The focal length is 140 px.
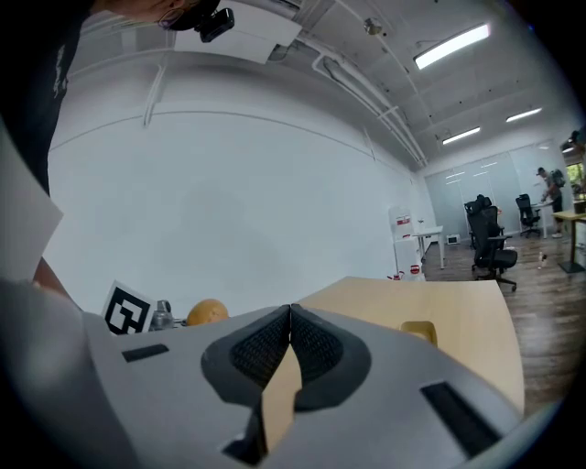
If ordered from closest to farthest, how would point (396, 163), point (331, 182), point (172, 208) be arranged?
point (172, 208), point (331, 182), point (396, 163)

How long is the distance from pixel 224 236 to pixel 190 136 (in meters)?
0.637

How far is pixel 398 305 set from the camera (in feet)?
1.571

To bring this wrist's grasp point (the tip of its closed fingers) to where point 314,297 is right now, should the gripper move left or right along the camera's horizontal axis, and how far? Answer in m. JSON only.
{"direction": "right", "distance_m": 0.141}

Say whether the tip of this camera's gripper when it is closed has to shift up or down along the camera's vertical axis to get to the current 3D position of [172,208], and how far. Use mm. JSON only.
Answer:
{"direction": "up", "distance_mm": 183}

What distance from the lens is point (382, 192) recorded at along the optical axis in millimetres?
1636

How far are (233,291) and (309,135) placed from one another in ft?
4.378

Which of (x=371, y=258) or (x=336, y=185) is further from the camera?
(x=371, y=258)

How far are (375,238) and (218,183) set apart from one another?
151.2 cm

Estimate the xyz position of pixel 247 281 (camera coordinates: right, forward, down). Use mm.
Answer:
(-234, 676, 239)

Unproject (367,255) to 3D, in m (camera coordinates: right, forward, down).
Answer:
(0.730, 1.247, 0.192)

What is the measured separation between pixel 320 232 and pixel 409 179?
140.94 inches

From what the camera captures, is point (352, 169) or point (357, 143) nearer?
point (352, 169)

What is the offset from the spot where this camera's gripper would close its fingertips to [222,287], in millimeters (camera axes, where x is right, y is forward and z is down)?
(-335, 505, 200)

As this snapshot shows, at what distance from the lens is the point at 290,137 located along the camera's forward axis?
95.1 centimetres

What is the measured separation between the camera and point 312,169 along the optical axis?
3.328ft

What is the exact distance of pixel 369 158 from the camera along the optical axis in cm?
161.8

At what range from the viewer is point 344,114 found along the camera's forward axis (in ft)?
5.037

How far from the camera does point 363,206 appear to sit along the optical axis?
1322 mm

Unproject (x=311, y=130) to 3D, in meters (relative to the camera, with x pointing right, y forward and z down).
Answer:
(0.175, 1.093, -0.973)

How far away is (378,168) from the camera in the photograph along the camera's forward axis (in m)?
1.725

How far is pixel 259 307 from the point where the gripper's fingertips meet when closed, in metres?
0.690

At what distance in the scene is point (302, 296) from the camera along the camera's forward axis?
32.65 inches

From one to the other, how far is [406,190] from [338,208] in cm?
247.2

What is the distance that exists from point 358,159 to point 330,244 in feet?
3.829

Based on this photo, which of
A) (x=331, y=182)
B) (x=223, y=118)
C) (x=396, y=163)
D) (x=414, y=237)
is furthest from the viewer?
(x=396, y=163)

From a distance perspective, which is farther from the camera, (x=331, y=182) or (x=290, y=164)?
(x=331, y=182)
